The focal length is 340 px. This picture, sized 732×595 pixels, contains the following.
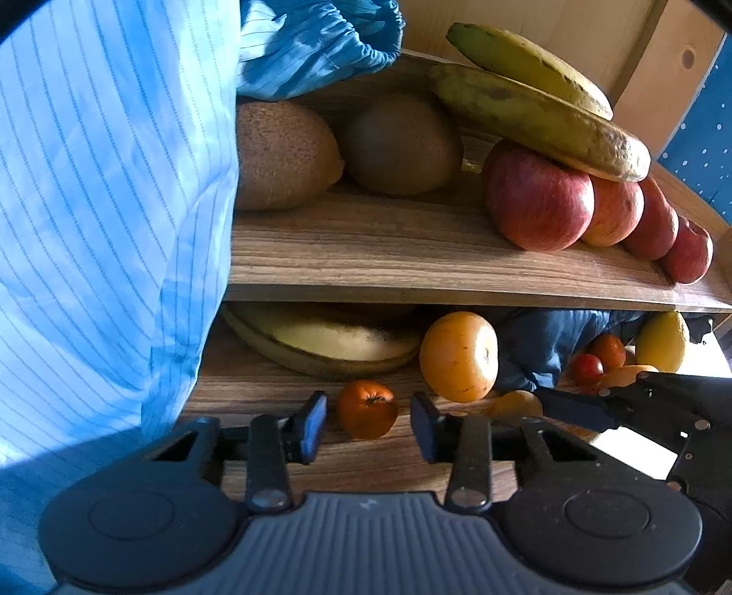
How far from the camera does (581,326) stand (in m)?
0.184

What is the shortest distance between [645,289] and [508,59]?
0.191 metres

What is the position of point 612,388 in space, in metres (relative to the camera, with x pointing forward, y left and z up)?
(0.143, -0.129, -0.038)

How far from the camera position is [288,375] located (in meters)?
0.171

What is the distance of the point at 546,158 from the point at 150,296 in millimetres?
161

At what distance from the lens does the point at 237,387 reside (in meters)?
0.160

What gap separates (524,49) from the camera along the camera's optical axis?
104 millimetres

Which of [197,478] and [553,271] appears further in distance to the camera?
[553,271]

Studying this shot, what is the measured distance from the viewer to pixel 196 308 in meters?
0.109

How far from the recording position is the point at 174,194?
0.224 feet

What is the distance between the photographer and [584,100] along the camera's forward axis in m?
0.114

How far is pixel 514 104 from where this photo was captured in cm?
11.0

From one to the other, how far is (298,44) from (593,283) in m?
0.197

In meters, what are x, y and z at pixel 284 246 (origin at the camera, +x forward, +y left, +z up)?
(0.132, 0.034, 0.029)

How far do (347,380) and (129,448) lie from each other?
0.110m

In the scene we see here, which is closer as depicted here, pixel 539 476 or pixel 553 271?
pixel 539 476

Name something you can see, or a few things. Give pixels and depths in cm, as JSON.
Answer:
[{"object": "small soft-skinned orange tangerine", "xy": [368, 408], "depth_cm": 14.9}, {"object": "wooden shelf", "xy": [412, 256], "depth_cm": 14.5}]

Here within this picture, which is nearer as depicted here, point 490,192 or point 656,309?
point 490,192
